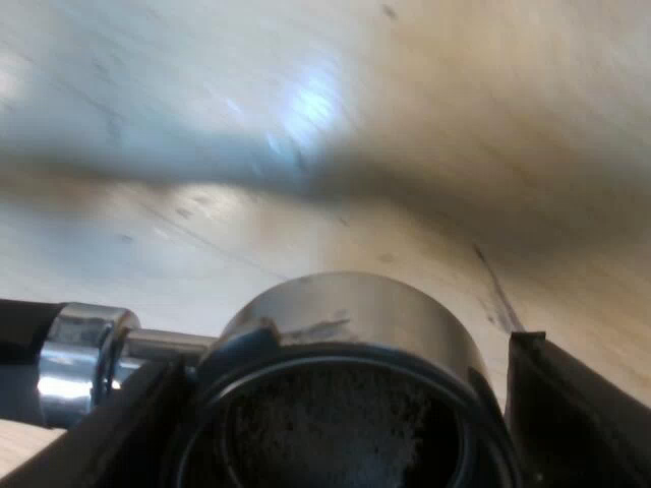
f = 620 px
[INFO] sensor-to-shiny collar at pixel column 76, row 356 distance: 0.122 m
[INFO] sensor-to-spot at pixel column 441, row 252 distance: 0.235 m
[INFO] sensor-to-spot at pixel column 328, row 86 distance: 0.221 m
